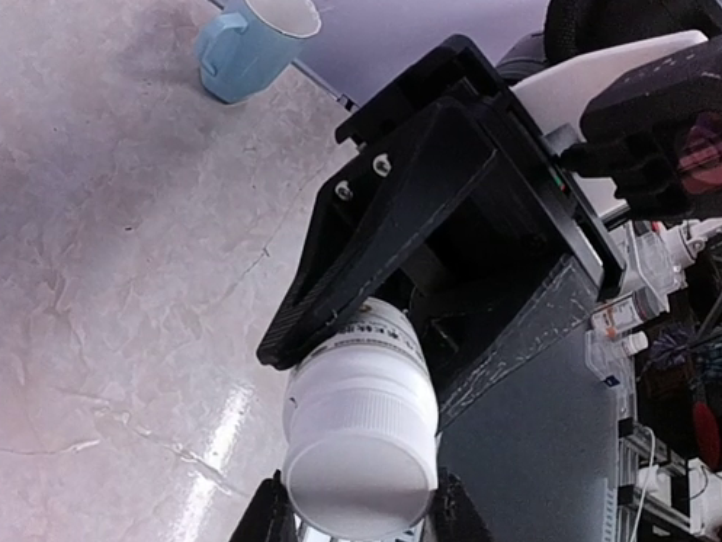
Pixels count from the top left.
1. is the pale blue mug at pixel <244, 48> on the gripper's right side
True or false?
False
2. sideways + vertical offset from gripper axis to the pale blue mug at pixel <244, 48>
0.090 m to the left, 0.057 m up
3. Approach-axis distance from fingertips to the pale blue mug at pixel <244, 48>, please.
Approx. 0.378 m
